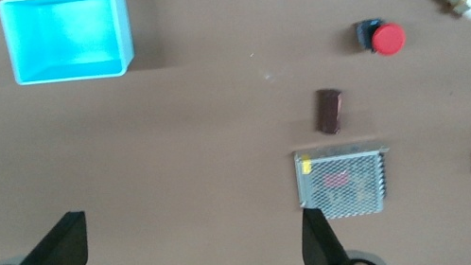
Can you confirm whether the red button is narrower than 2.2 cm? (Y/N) N
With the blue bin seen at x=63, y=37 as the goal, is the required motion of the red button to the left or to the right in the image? left
